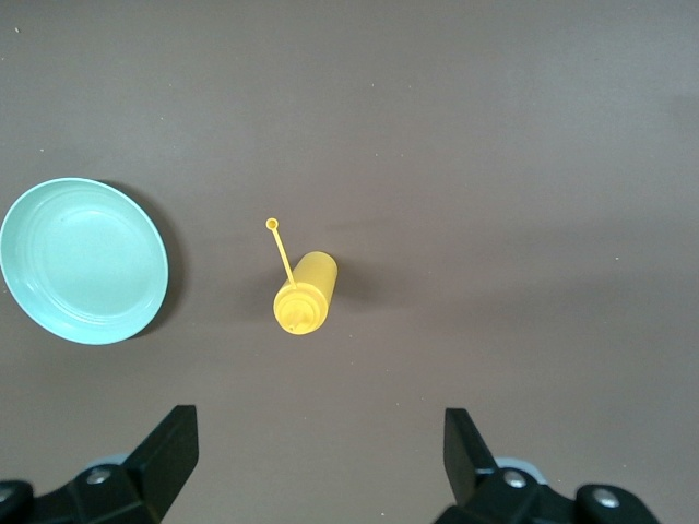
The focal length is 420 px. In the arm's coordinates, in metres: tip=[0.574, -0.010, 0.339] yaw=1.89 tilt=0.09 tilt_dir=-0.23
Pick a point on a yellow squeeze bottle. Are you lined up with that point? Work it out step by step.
Yellow squeeze bottle: pixel (305, 293)
Going straight down, the gripper lands at: (353, 259)
Gap right in the image: about -0.036 m
Gap up in the image: about -0.003 m
Image right, in the arm's axes = (cos(yaw), sin(yaw)) = (cos(1.89), sin(1.89)) = (-0.314, 0.949)
Image up, in the arm's axes = (-sin(yaw), cos(yaw)) = (-0.949, -0.314)
Move = gap right * image right + gap up * image up = -0.036 * (-0.314, 0.949) + (-0.003) * (-0.949, -0.314) = (0.014, -0.033) m
Goal = tip + move = (0.574, -0.010) + (0.014, -0.033) = (0.588, -0.043) m
Length of the move = sqrt(0.014^2 + (-0.033)^2) = 0.036 m
Lined up (within 0.02 m)? 0.036 >= 0.02, so no
